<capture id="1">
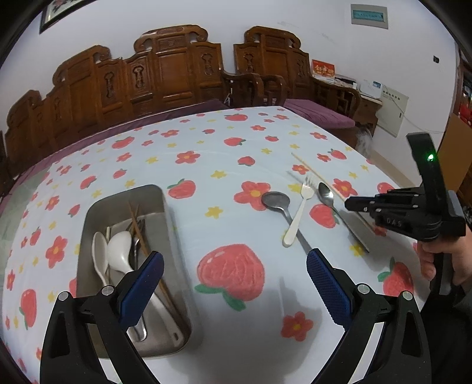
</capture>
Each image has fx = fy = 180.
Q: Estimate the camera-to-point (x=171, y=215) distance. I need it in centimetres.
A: 26.0
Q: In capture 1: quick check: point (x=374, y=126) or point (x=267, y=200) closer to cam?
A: point (x=267, y=200)
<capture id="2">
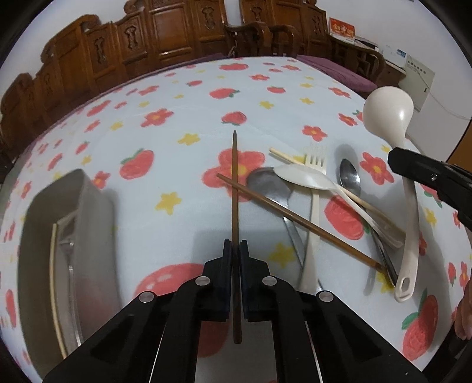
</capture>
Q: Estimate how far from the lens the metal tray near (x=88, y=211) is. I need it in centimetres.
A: 11.0
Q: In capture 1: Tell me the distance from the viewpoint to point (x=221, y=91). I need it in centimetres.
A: 112.0
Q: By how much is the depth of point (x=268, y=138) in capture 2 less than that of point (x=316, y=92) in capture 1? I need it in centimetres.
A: 102.9
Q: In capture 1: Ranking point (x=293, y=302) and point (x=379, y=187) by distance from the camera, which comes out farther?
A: point (x=379, y=187)
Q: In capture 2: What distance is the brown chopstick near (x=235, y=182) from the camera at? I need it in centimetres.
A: 16.5
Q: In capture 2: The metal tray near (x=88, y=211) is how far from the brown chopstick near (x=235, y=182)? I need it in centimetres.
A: 13.2
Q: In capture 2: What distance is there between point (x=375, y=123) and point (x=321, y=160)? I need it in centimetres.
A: 8.9
